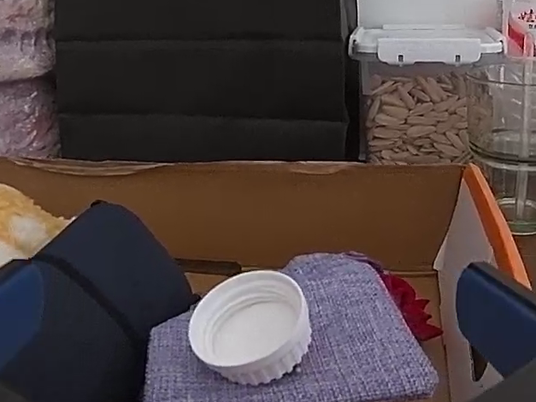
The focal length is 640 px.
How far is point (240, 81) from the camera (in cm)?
50.3
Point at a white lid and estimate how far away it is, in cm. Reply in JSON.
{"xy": [414, 44], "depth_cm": 46.1}
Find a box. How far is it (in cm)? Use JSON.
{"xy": [224, 217], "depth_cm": 37.6}
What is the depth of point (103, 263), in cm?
25.7
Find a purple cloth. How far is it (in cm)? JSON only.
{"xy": [362, 357], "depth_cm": 21.0}
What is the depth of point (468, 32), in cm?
51.0
